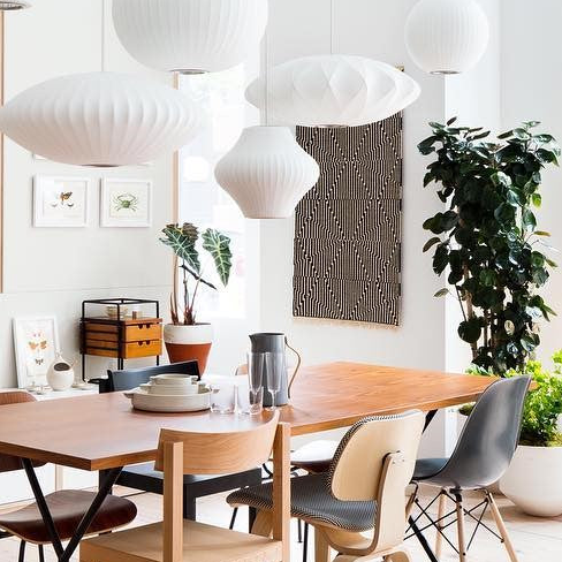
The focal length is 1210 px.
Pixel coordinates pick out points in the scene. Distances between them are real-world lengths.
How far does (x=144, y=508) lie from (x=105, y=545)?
7.97 ft

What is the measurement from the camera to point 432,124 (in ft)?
19.7

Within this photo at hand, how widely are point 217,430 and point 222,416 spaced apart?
1.02ft

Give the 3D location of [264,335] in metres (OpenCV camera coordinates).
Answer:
(-0.06, 0.20, 4.41)

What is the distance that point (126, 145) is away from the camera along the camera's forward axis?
3284 millimetres

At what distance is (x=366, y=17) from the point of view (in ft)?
21.9

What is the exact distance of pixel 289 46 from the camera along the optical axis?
23.1 feet

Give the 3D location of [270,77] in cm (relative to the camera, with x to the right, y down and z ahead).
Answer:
(-4, -70, 415)

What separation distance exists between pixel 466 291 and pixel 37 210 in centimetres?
229

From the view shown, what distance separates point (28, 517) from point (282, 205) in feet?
4.54

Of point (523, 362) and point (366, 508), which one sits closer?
point (366, 508)

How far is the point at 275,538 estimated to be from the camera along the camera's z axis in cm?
366

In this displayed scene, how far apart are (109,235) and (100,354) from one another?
0.69 meters

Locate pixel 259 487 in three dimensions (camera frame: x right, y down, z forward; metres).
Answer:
(-0.08, 0.71, 4.28)

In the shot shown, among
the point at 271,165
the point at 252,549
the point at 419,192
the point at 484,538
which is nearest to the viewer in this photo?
the point at 252,549

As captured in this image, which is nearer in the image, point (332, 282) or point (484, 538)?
point (484, 538)

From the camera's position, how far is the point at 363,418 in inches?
156

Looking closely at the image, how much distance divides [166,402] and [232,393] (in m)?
0.32

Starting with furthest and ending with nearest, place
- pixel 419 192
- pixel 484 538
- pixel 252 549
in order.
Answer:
pixel 419 192 > pixel 484 538 > pixel 252 549

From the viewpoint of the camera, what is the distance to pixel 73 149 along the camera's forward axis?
3.28 m

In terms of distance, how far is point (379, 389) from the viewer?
15.6ft

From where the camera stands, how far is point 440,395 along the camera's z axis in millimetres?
4596
